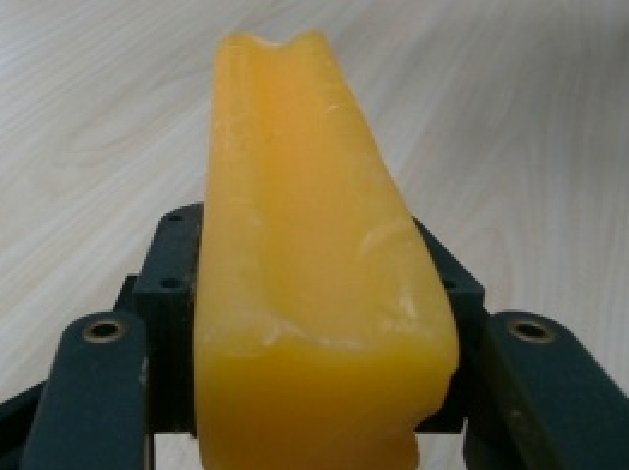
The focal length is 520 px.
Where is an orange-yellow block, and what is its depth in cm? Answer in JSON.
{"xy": [325, 341], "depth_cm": 6.3}
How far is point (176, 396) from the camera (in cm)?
8.2
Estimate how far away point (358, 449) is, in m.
0.07
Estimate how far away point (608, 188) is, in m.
0.26
